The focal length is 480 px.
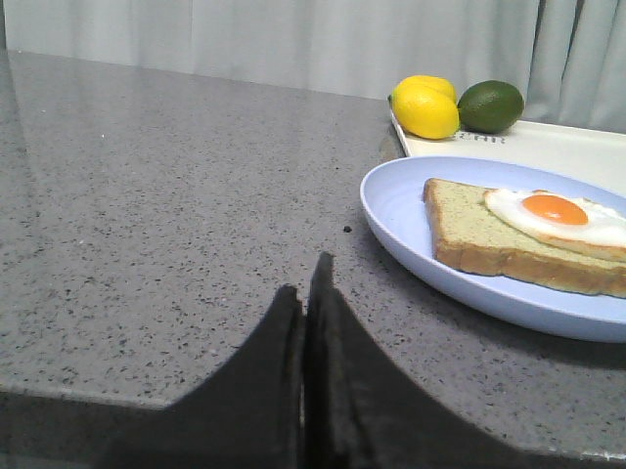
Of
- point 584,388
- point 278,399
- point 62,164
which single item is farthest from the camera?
point 62,164

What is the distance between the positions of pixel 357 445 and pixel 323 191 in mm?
334

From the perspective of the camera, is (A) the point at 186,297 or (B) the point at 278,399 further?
(A) the point at 186,297

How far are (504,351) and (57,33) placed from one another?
774mm

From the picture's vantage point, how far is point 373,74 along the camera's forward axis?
74.4cm

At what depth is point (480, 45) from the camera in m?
0.720

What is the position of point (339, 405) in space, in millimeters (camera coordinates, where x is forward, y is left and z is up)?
(72, -4, -29)

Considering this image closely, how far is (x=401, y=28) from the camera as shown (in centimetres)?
71.2

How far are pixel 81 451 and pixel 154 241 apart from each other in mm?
129

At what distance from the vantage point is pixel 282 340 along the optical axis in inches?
3.59

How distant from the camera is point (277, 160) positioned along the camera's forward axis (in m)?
0.450

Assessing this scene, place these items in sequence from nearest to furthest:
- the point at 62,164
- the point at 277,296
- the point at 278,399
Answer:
1. the point at 278,399
2. the point at 277,296
3. the point at 62,164

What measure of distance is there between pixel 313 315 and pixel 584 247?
9.16 inches

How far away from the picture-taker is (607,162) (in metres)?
0.564

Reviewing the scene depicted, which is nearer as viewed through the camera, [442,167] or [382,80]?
[442,167]

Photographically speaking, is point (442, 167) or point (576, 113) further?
point (576, 113)

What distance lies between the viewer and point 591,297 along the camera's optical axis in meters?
0.288

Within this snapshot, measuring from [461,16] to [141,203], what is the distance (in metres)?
0.568

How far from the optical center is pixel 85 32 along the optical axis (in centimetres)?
73.3

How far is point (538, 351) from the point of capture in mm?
239

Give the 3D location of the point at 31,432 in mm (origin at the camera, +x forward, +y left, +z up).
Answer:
(184, 107, -84)

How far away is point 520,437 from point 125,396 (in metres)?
0.154

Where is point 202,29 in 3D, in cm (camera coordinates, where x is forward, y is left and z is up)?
(72.0, 16.5, 27.3)
